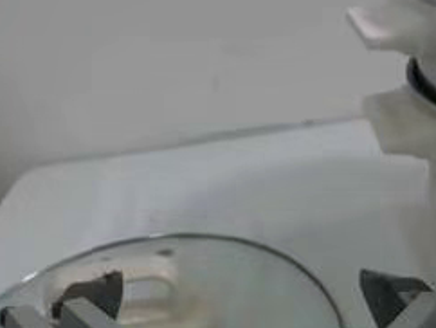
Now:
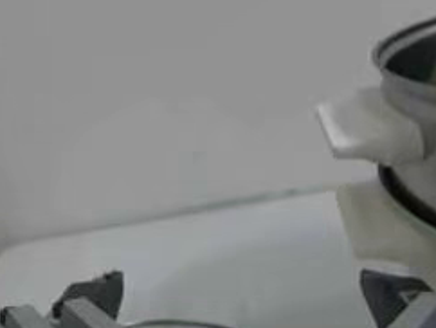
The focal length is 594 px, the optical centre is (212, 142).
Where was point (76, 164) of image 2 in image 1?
[95, 89]
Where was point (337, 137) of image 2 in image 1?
[370, 30]
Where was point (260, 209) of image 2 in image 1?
[277, 138]
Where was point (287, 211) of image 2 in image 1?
[305, 140]
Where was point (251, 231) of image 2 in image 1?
[269, 157]
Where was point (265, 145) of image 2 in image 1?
[285, 74]
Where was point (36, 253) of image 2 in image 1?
[55, 175]
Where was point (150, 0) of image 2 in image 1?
out of view
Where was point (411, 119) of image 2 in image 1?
out of view
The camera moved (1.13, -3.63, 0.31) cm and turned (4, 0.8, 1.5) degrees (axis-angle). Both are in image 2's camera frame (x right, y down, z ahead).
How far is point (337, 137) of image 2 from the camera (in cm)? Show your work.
In image 1: (370, 30)
Lens distortion: small
With the camera's turn undone = (370, 30) rotated by (-4, -0.8, -1.5) degrees = (357, 69)
Disparity in y = 69 - 137 = -68 px
Pixels from centre = 69 - 142 = -73 px
Depth = (focal length · move down - pixels from centre · move ahead) / disparity = (594 · (-3.63) - (-73) · 0.31) / (-68) = (-2156.22 - (-22.63)) / (-68) = -2133.59 / (-68) = 31.4 cm
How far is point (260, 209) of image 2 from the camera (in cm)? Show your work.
In image 1: (277, 138)
Lens distortion: small
With the camera's turn undone = (277, 138) rotated by (-4, -0.8, -1.5) degrees = (269, 178)
Disparity in y = 178 - 209 = -31 px
Pixels from centre = 178 - 142 = 36 px
Depth = (focal length · move down - pixels from centre · move ahead) / disparity = (594 · (-3.63) - 36 · 0.31) / (-31) = (-2156.22 - 11.16) / (-31) = -2167.38 / (-31) = 69.9 cm
